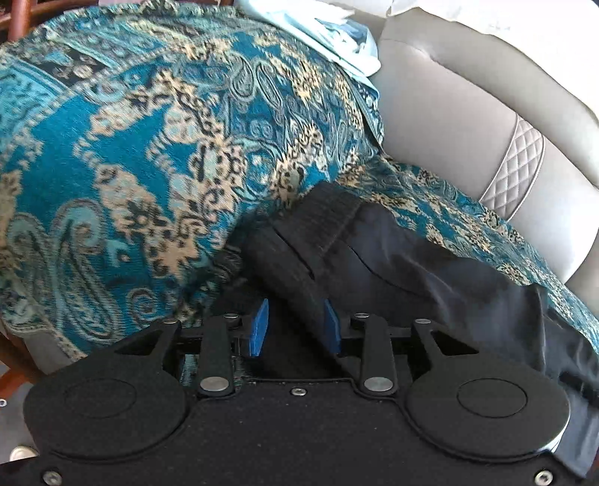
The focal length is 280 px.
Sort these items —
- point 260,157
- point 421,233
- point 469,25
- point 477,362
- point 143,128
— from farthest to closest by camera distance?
point 469,25, point 421,233, point 260,157, point 143,128, point 477,362

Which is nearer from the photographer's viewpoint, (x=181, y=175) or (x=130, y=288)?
(x=130, y=288)

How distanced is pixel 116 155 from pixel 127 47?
104mm

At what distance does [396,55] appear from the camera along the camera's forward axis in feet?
1.535

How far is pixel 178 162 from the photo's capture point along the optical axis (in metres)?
0.159

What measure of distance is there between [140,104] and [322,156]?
0.225 m

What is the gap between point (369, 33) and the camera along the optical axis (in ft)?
1.668

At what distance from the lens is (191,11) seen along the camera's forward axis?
21.8 centimetres

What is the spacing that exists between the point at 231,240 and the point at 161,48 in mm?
168

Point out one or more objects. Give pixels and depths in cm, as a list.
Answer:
- quilted strip [513, 164]: 41.5 cm

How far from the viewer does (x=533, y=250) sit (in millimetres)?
431

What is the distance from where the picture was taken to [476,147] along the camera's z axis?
0.440 metres

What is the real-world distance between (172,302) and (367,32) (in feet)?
2.203

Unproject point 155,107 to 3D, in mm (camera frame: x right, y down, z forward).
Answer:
(-91, -82, 148)

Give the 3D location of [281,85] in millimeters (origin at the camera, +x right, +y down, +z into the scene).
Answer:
(-17, -159, 265)

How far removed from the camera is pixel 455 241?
324mm

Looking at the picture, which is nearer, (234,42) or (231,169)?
(231,169)

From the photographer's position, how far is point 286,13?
373mm
